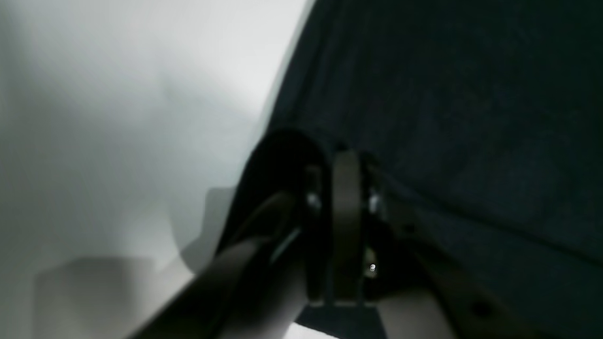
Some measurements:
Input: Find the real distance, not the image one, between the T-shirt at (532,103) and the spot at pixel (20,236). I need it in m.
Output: 0.291
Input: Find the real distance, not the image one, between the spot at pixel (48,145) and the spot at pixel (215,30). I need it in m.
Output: 0.103
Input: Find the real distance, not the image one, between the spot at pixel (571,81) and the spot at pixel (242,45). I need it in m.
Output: 0.203
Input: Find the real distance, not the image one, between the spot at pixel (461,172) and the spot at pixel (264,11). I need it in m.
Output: 0.145
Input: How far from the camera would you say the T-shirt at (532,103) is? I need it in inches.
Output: 8.2
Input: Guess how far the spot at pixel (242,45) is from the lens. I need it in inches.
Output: 7.8
